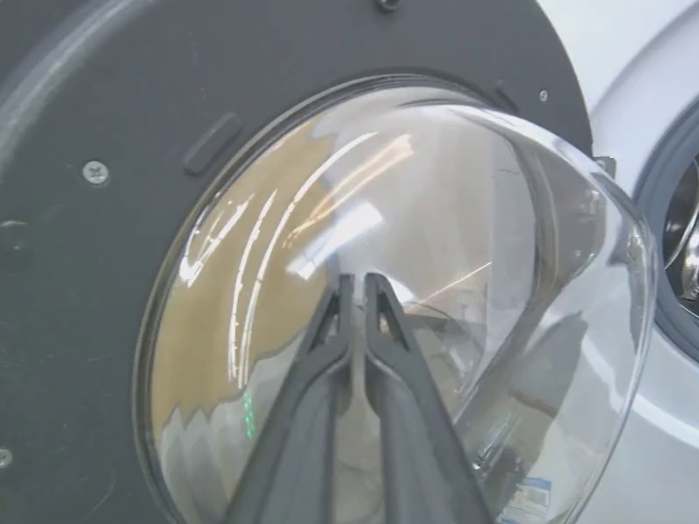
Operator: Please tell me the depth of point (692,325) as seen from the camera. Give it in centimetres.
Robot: Approx. 39.9 cm
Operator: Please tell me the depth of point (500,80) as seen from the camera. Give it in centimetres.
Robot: Approx. 23.7 cm
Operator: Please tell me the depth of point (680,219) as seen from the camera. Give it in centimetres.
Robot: Approx. 66.2 cm
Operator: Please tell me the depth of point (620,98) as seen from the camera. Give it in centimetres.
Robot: Approx. 36.3 cm
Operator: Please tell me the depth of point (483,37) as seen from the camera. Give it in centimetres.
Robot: Approx. 22.3 cm
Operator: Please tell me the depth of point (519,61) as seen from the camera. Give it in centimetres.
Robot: Approx. 24.6 cm
